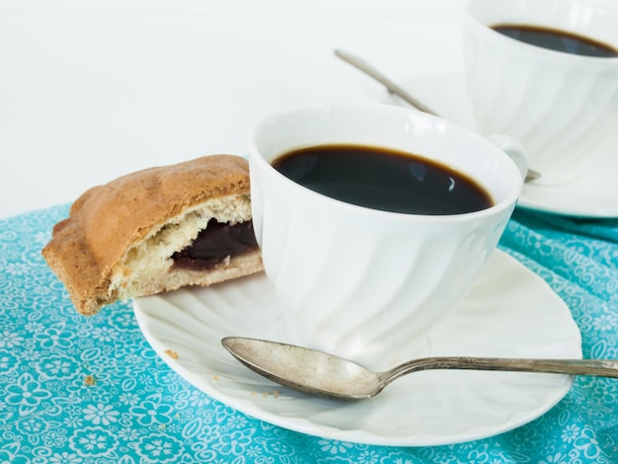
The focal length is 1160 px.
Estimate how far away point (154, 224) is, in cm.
38.7
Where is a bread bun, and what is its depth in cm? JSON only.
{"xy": [151, 232], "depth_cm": 38.9}
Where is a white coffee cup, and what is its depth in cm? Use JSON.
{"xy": [367, 246], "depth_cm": 34.3}
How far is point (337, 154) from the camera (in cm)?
39.1
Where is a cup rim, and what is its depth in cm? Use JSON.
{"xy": [369, 210], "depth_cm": 33.6}
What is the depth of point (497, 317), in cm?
40.9
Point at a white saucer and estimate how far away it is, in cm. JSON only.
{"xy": [410, 398], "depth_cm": 36.4}
